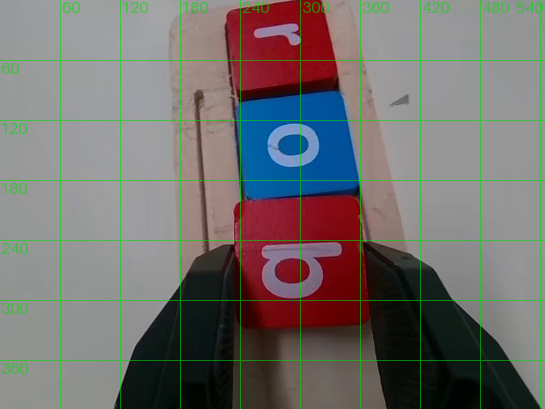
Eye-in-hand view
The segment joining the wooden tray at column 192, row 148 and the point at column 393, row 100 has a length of seven centimetres.
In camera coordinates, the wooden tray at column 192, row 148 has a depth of thirteen centimetres.
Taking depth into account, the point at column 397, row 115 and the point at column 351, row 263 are seven centimetres apart.
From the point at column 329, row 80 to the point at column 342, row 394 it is nine centimetres.
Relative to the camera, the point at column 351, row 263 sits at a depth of ten centimetres.
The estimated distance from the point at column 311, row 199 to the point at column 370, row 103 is five centimetres.
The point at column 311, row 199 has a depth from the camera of ten centimetres.
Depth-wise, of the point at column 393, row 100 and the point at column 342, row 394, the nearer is the point at column 342, row 394.
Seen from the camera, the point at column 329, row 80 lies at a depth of thirteen centimetres.
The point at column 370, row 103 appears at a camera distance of thirteen centimetres.
